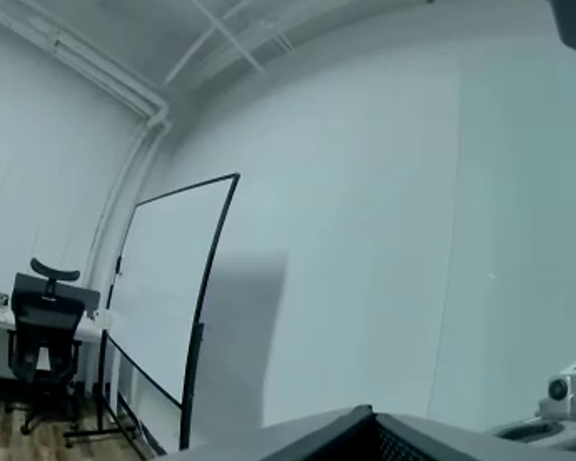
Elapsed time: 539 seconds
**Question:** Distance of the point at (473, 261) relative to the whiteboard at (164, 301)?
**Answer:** I'd say 125.6 cm.

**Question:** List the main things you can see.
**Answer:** Whiteboard, office chair, desk, pipes, walls, wood-look floor

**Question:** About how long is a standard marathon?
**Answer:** About 42.2 kilometres

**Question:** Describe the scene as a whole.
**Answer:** This is a tilted view of a pale-walled room with pipes running along the wall and ceiling. A whiteboard on a black stand is near the wall, with a black office chair and a desk at the left. Parts of some grey and black equipment show along the bottom edge.

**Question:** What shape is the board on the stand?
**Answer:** The board is rectangular.

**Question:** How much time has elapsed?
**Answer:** 539 seconds

